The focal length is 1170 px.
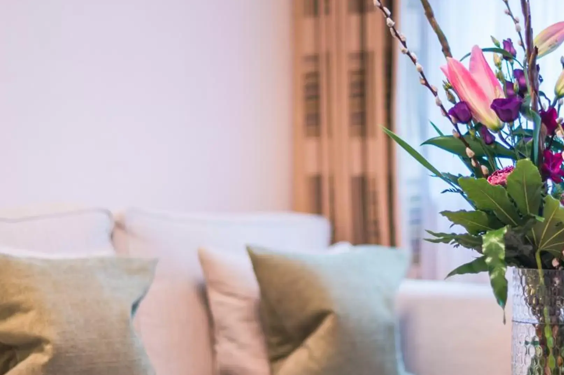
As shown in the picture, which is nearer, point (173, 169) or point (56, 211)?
point (56, 211)

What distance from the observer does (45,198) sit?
3.27 metres

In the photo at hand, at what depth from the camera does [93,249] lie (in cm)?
287

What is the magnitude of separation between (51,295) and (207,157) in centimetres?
120

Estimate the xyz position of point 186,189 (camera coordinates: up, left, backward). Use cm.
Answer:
(-1, 28, -353)

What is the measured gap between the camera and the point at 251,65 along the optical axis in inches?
145

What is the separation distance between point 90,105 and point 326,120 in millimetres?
746

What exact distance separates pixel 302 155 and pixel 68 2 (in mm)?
877

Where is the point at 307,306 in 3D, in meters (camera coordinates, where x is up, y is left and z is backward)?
(-0.28, -0.06, -2.77)

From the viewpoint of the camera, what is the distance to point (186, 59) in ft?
11.6

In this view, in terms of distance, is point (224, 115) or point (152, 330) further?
point (224, 115)

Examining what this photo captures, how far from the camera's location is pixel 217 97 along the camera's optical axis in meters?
3.60

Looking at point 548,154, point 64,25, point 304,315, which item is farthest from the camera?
point 64,25

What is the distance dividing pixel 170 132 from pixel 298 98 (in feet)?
1.57

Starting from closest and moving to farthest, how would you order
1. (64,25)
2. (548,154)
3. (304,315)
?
(548,154) → (304,315) → (64,25)

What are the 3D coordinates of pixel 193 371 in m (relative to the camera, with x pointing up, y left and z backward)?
(-0.45, 0.22, -2.89)

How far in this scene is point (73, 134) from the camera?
332cm

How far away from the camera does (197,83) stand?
3555 millimetres

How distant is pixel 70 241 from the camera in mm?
2850

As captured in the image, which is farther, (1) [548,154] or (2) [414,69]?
(2) [414,69]

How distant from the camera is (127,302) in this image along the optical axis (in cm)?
255

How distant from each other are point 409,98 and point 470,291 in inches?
30.0

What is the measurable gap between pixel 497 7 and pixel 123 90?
1093 mm
